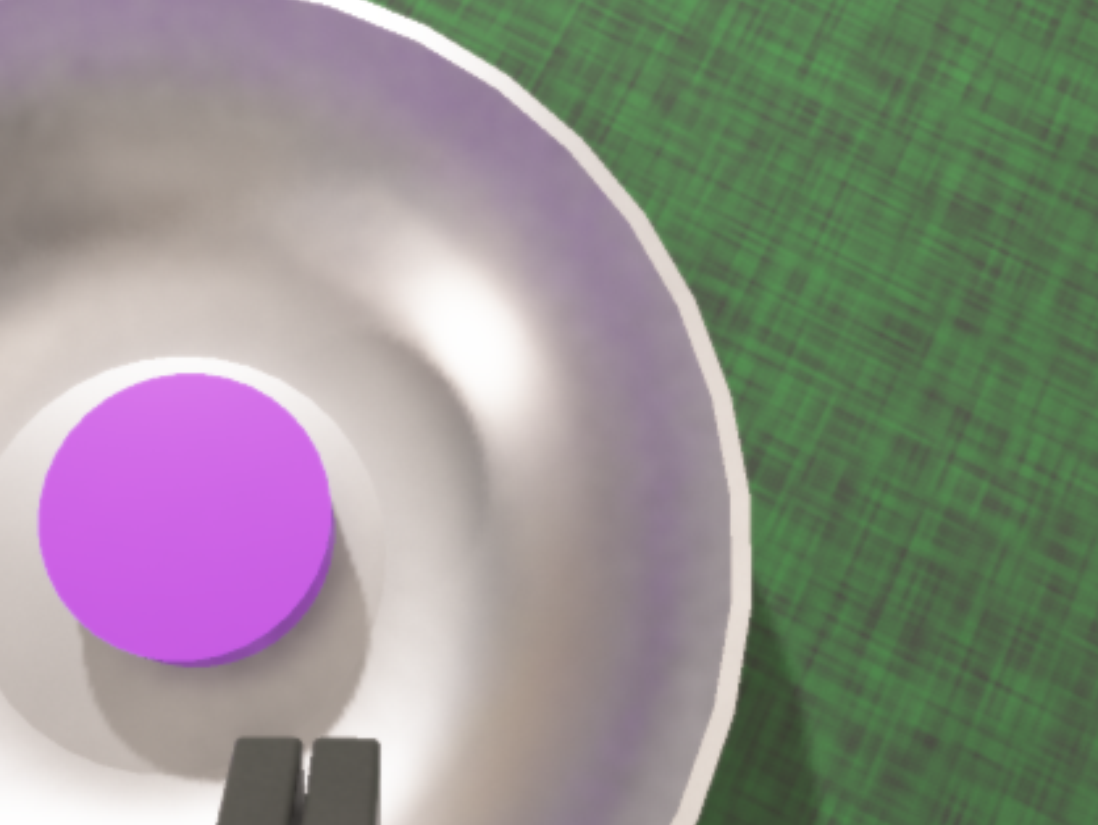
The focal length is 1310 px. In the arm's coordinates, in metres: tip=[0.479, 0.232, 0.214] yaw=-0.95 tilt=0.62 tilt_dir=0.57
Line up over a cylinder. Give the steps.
Cylinder: pixel (187, 521)
Going straight down, the gripper lands at: (341, 763)
Error right in the image ≈ -0.026 m
Error up in the image ≈ 0.039 m
Image right, in the arm's axes = (cos(yaw), sin(yaw)) = (cos(-0.95), sin(-0.95)) = (0.582, -0.813)
Image up, in the arm's axes = (-sin(yaw), cos(yaw)) = (0.813, 0.582)
Move = error right × image right + error up × image up = -0.026 × (0.582, -0.813) + 0.039 × (0.813, 0.582) = (0.017, 0.044) m
New position = tip + move = (0.479, 0.232) + (0.017, 0.044) = (0.496, 0.276) m
Length of the move = √(0.017² + 0.044²) = 0.047 m
Lined up already (within 0.02 m)? 0.047 ≥ 0.02, so no
